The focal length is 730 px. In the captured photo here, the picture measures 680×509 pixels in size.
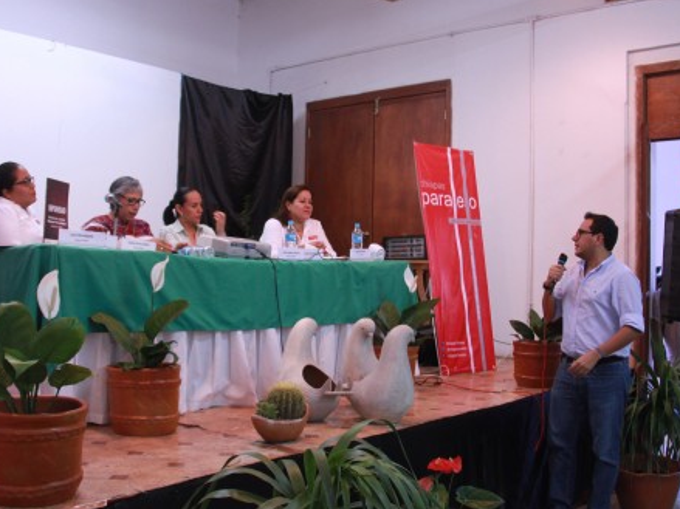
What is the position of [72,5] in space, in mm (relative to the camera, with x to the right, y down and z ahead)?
(-2288, -2131, 6141)

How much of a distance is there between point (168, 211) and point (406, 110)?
9.44ft

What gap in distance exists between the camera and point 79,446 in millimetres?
1847

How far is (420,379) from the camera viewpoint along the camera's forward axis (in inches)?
169

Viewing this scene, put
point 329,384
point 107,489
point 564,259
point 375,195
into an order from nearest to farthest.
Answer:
point 107,489 → point 329,384 → point 564,259 → point 375,195

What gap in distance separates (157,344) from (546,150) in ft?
12.9

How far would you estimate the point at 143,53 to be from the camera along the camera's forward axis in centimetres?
673

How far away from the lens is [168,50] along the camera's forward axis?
6.95 meters

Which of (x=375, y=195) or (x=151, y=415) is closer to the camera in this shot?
(x=151, y=415)

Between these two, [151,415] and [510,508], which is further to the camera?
[510,508]

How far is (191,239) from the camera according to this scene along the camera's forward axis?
422cm

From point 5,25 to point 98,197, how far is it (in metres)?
1.52

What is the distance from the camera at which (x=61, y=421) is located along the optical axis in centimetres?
175

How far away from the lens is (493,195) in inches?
235

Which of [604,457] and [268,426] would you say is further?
[604,457]

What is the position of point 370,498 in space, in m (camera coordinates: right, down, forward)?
(0.07, 0.54, 1.61)

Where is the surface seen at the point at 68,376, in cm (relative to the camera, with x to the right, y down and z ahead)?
(-68, 31, 180)

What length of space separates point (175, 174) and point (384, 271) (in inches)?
119

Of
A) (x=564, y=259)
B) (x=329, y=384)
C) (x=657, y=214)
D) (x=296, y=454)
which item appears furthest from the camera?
(x=657, y=214)

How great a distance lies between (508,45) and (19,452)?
5.15 metres

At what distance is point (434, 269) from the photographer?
4788mm

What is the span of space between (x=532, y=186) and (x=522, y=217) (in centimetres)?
25

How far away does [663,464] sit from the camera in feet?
11.5
